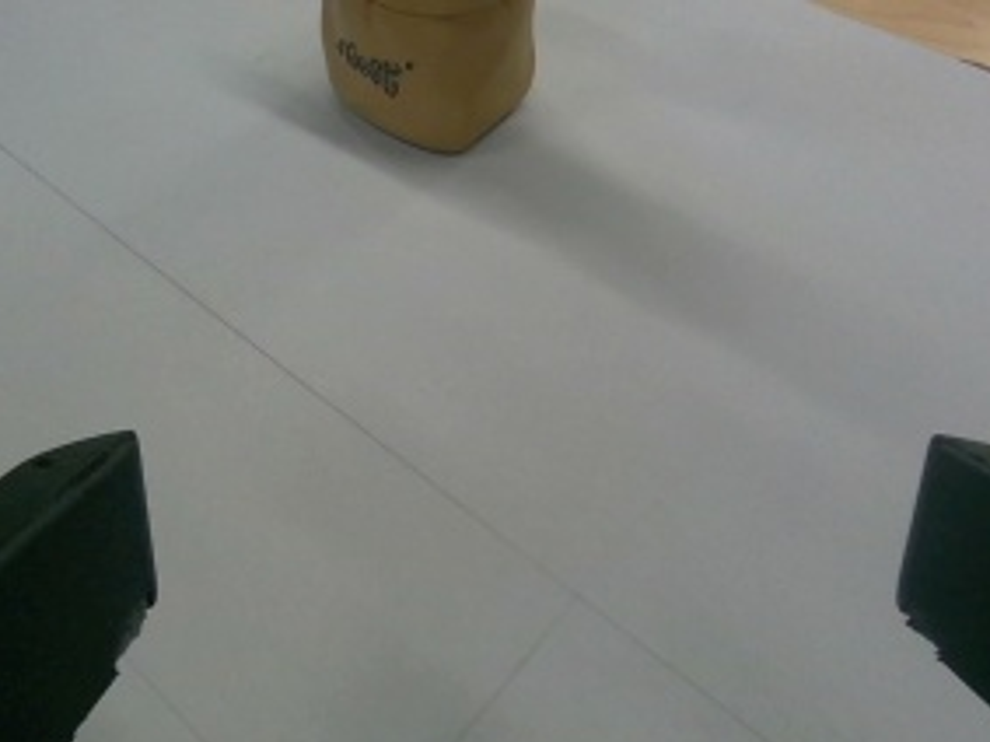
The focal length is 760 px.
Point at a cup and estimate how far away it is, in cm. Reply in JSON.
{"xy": [428, 64], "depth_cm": 26.6}
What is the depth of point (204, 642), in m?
0.20
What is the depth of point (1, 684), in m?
0.06
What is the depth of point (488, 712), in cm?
19.5
